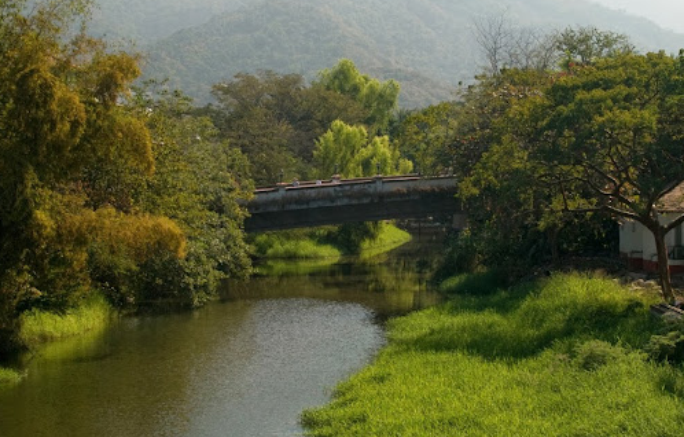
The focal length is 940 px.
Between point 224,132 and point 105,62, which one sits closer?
point 105,62

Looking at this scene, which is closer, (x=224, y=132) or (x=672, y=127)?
(x=672, y=127)

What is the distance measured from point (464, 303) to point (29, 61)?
16.4 metres

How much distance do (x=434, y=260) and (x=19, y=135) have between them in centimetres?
3121

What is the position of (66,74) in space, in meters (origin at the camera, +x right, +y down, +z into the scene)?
(-6.87, -3.58, 23.43)

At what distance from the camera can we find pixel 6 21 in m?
23.6

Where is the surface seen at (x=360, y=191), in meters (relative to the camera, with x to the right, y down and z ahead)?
(0.84, -1.22, 42.51)

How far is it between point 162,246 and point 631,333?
12.7 meters

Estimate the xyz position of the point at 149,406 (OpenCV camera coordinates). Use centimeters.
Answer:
(-414, 402, 2041)

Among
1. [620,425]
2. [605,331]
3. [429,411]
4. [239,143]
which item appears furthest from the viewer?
[239,143]

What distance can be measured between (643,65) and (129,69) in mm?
13813

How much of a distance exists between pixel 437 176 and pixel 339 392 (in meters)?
22.0

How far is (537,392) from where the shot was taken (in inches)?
712

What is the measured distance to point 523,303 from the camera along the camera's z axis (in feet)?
92.1

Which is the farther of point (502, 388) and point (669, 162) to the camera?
point (669, 162)

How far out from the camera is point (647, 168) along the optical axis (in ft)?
87.6

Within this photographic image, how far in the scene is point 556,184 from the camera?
29.0 meters

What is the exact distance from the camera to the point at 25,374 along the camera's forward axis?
916 inches

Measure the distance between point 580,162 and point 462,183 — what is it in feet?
33.0

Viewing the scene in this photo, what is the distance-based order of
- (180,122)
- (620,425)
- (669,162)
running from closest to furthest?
(620,425), (669,162), (180,122)

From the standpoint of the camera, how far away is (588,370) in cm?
1878

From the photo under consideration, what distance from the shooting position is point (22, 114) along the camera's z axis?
2148 centimetres

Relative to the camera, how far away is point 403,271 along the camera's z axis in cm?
4784
